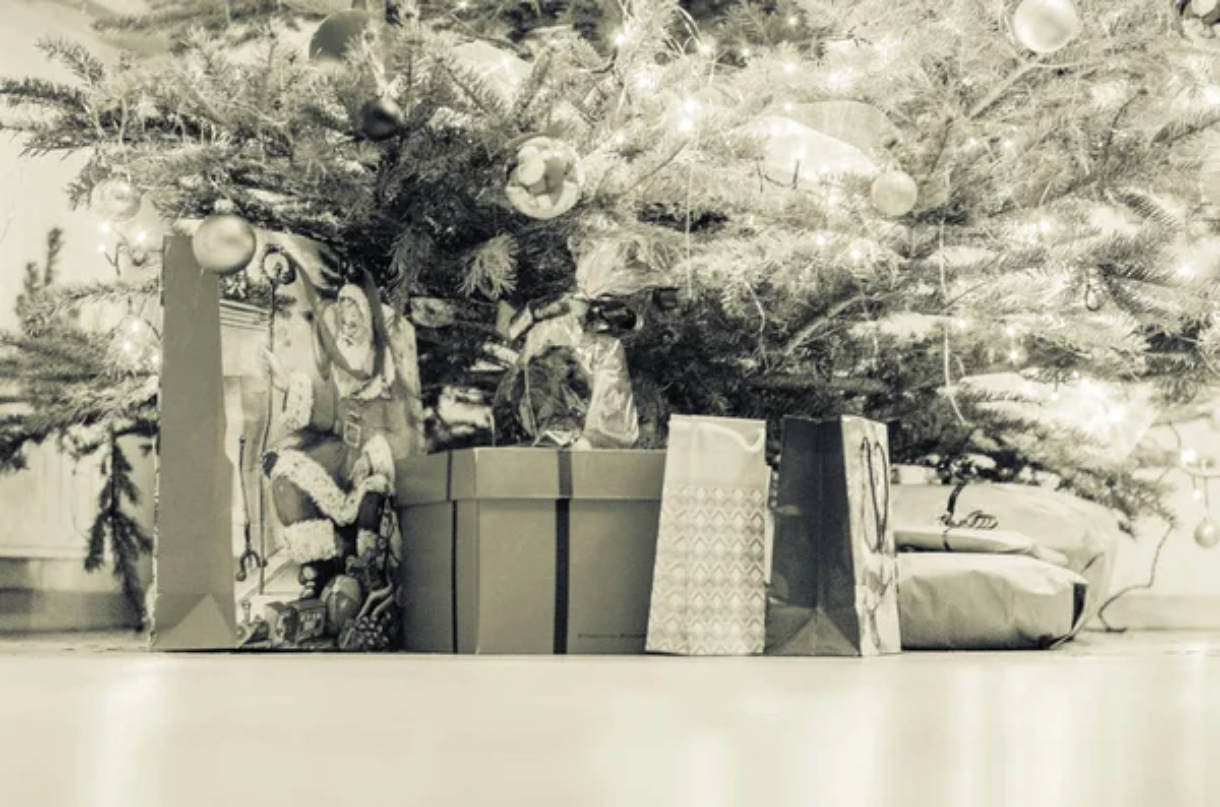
- I'd like to know the distance between the box lid at [531, 474] and the gift bag at [710, 541].
[a] 0.3 ft [b] 0.6 ft
- [b] 0.6 ft
- Find the distance between the christmas ornament at [543, 177] and the large gift box at [529, 549].
[a] 1.2 ft [b] 0.6 ft
- [a] 1.2 ft
- Along whichever side is longest, how long is the gift bag at [710, 541]?
[a] 1.4 ft [b] 0.4 ft [c] 0.8 ft
- [c] 0.8 ft
